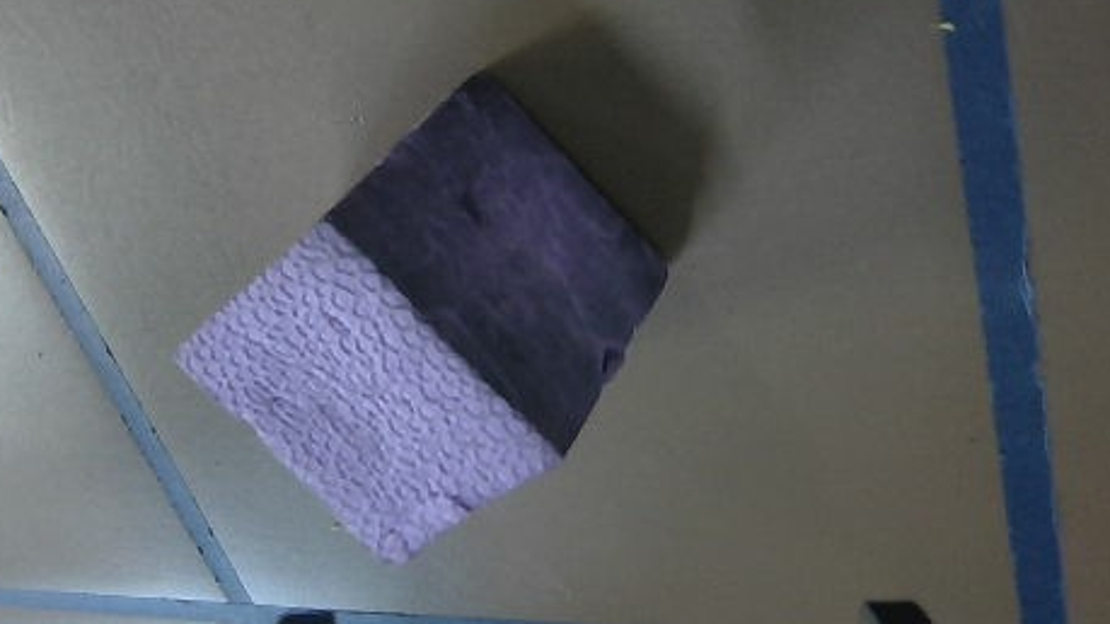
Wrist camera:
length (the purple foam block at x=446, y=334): 7.9 cm
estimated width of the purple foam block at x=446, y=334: 5.2 cm
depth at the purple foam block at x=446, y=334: 17.6 cm
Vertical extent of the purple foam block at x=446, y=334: 7.4 cm
